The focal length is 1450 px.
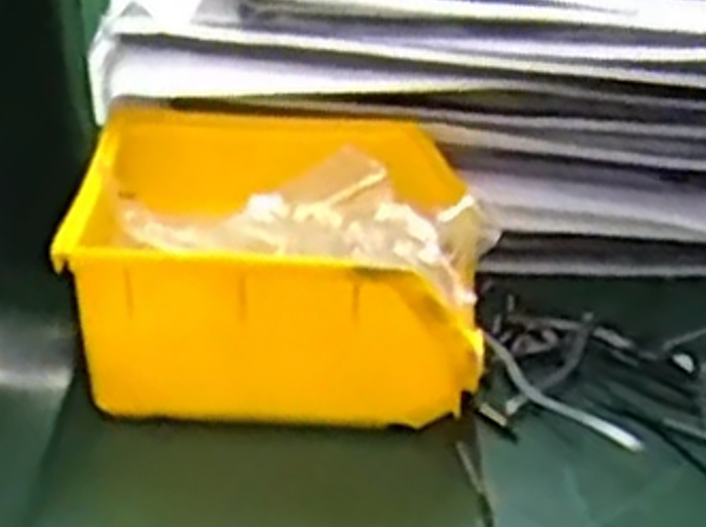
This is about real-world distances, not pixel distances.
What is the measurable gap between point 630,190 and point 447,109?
0.079 metres

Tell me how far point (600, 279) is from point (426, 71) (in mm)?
119

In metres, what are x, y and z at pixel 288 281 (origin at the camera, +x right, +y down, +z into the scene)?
(-0.021, 0.006, 0.464)

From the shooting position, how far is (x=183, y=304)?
1.550 feet

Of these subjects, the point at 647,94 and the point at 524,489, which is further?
the point at 647,94

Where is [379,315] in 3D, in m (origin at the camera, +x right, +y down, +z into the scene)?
(0.009, 0.017, 0.469)

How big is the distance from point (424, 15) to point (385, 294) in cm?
12.7

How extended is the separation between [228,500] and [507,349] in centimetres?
12.3

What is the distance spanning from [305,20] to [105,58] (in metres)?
0.079

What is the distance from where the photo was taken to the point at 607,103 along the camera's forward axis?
540mm

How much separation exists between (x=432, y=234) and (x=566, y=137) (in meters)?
0.077

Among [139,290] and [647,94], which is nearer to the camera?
[139,290]

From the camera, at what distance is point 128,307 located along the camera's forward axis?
1.553 ft

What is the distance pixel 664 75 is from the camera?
1.745 feet

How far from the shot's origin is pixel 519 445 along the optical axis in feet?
1.629

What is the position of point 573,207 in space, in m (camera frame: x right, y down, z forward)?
(0.086, -0.022, 0.573)

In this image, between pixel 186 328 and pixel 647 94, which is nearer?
pixel 186 328

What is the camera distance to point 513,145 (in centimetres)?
55.8

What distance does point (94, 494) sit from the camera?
47.6 centimetres

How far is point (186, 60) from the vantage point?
1.781ft

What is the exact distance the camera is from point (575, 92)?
21.24 inches
